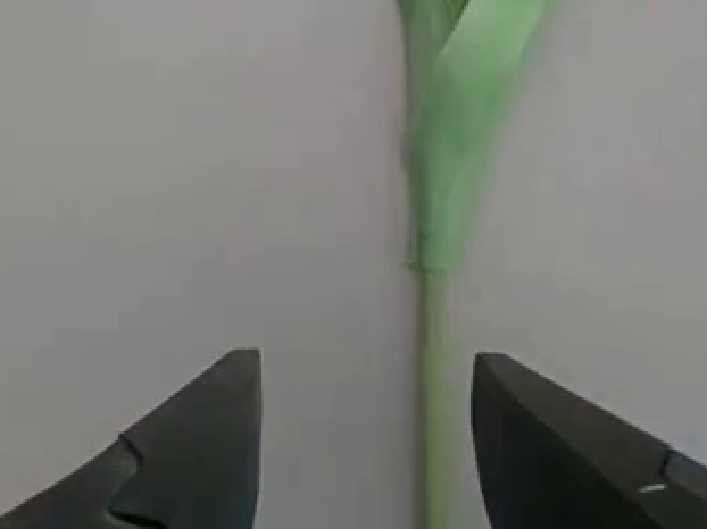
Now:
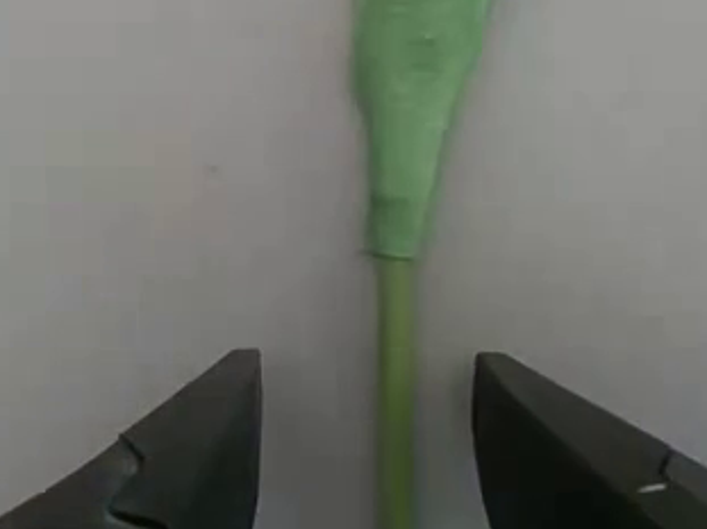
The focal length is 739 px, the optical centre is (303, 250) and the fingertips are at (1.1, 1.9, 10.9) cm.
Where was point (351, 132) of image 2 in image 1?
[399, 182]
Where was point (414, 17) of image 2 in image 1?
[456, 118]
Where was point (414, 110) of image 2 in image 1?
[452, 176]
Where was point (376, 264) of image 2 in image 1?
[418, 275]
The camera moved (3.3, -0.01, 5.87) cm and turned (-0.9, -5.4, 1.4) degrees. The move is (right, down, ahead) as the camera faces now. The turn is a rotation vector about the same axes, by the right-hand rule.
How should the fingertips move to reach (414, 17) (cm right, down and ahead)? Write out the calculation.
In image 1: (456, 118)
Lens distortion: small
Corrected for the turn = (456, 118) rotated by (0.9, 5.4, -1.4) degrees = (527, 98)
Parallax in x = 527 - 414 = 113 px
Pixels from centre = 527 - 303 = 224 px
Depth = (focal length * move right - pixels from centre * move ahead) / parallax = (739 * 3.3 - 224 * 5.87) / 113 = (2438.7 - 1314.88) / 113 = 1123.82 / 113 = 9.9 cm
Right of the camera = (x - centre x) * depth / focal length = (414 - 303) * 9.9 / 739 = 1.5 cm
Down from the camera = (y - centre y) * depth / focal length = (17 - 250) * 9.9 / 739 = -3.1 cm
From the fingertips = (right, down, depth) - fingertips = (1.5, -3.1, 9.9) - (1.1, 1.9, 10.9) = (0.4, -5.0, -1.0) cm
Between the fingers? no
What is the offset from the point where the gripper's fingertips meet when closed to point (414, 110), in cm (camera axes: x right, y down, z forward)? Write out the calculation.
In image 1: (452, 176)
Lens distortion: small
Corrected for the turn = (452, 176) rotated by (0.9, 5.4, -1.4) degrees = (524, 158)
Parallax in x = 524 - 414 = 110 px
Pixels from centre = 524 - 303 = 221 px
Depth = (focal length * move right - pixels from centre * move ahead) / parallax = (739 * 3.3 - 221 * 5.87) / 110 = (2438.7 - 1297.27) / 110 = 1141.43 / 110 = 10.4 cm
Right of the camera = (x - centre x) * depth / focal length = (414 - 303) * 10.4 / 739 = 1.6 cm
Down from the camera = (y - centre y) * depth / focal length = (110 - 250) * 10.4 / 739 = -2.0 cm
From the fingertips = (right, down, depth) - fingertips = (1.6, -2.0, 10.4) - (1.1, 1.9, 10.9) = (0.5, -3.9, -0.5) cm
Between the fingers? no
